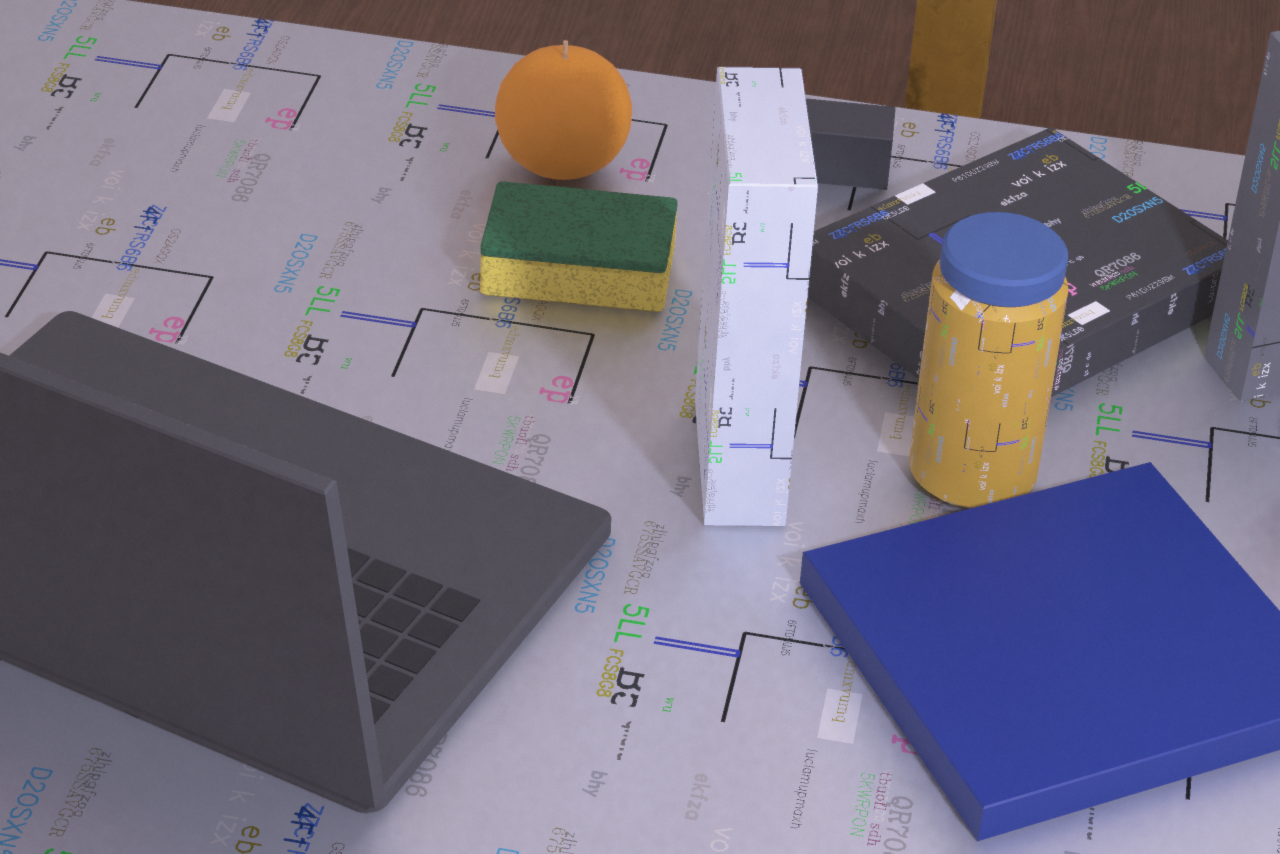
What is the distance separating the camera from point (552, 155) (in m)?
1.530

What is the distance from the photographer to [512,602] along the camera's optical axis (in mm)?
1284

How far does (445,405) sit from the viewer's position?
55.51 inches

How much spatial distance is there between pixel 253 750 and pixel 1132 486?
0.429m

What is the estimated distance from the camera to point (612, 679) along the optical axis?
1.266 meters

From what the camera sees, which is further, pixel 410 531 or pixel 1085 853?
pixel 410 531

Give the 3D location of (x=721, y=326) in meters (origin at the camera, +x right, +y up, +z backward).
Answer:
(0.036, 0.044, -1.275)

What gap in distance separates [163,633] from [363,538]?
15.7 cm

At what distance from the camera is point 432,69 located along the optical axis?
1.647 m

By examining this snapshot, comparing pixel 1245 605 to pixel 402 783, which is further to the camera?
pixel 1245 605

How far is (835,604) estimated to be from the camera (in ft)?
4.215

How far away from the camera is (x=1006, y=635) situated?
49.92 inches

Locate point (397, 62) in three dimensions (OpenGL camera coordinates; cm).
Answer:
(-13.8, 20.7, -165.1)

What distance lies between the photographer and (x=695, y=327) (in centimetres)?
146.7

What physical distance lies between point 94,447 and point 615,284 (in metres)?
0.418

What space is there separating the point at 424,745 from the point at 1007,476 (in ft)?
1.024

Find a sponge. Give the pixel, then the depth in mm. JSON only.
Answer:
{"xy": [578, 246], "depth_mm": 1465}

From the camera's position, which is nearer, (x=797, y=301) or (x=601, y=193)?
(x=797, y=301)
